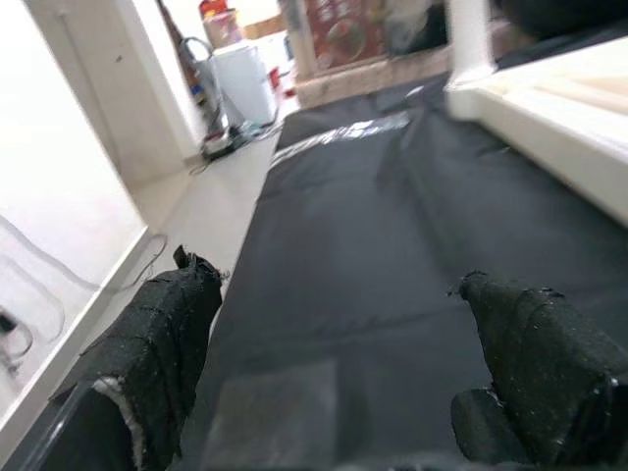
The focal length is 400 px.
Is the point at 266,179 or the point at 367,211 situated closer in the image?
the point at 367,211

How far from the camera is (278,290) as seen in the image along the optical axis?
0.25 meters

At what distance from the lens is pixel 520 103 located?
0.34 m

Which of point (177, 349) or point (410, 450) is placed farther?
point (410, 450)

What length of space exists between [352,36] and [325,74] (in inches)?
4.20

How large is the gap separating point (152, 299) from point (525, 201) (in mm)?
255

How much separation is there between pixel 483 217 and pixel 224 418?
19.5 cm

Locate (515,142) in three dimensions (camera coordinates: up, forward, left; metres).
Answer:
(0.082, 0.348, -0.171)

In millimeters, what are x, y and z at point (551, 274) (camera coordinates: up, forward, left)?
(-19, 202, -117)

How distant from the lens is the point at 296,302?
235mm

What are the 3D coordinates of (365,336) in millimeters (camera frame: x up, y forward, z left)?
(-49, 199, -23)

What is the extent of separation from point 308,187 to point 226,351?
0.20m

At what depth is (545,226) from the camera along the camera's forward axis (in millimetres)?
236

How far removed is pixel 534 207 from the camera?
0.26 m

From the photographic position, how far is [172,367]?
74mm

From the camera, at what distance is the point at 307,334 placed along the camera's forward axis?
211 millimetres

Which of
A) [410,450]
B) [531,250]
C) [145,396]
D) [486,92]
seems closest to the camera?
[145,396]

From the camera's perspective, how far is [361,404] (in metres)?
0.17

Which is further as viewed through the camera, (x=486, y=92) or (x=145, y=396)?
(x=486, y=92)

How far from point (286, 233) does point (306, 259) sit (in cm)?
4.8

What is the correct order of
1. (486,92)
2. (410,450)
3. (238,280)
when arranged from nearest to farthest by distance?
(410,450) < (238,280) < (486,92)

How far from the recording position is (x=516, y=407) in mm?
80

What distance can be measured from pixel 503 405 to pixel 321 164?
359 millimetres
